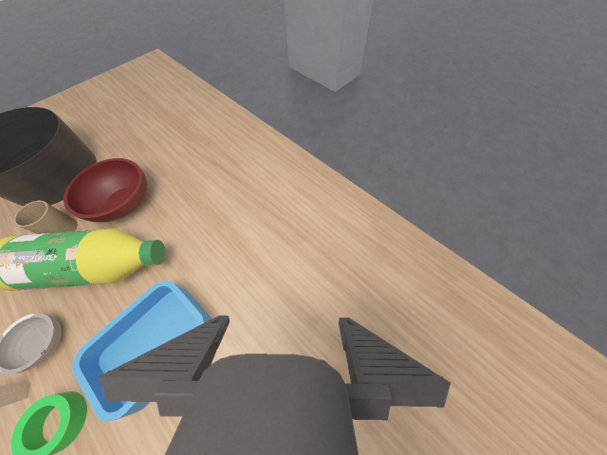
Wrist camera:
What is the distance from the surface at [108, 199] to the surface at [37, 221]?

3 inches

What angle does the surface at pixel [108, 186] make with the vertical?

53°

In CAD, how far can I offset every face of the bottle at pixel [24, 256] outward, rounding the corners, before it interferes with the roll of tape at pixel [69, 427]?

4 inches

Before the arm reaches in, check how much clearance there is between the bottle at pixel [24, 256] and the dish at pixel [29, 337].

1 inch

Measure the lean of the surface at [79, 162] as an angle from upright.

5°

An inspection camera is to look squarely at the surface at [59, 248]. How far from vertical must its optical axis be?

3°

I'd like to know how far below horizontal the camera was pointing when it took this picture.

62°

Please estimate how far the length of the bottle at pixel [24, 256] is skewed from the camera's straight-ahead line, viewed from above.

89°

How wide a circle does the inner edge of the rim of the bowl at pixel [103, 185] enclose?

4 inches

